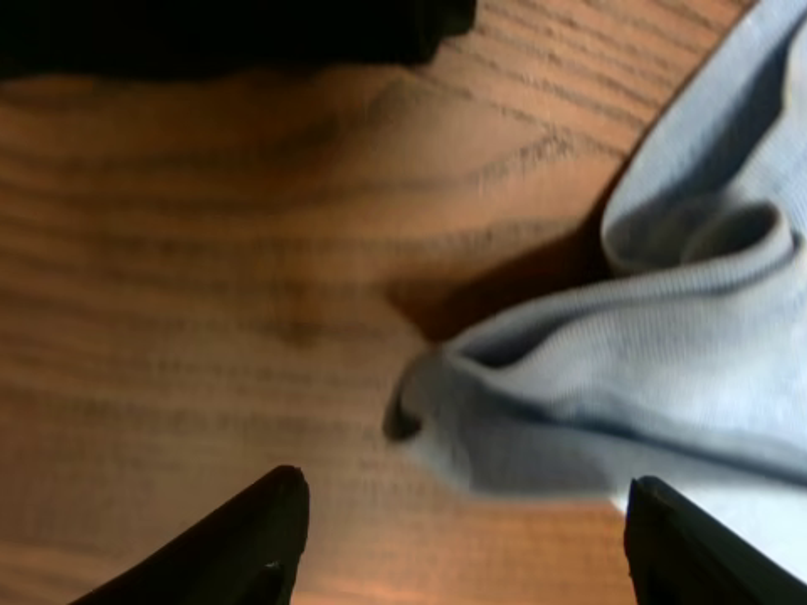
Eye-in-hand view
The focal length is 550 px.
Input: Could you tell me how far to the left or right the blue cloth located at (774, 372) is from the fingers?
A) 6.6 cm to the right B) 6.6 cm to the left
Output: A
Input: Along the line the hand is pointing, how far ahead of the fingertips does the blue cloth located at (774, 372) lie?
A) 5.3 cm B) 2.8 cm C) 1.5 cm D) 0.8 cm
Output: B
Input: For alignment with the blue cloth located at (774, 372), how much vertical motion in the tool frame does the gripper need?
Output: 0.7 cm up
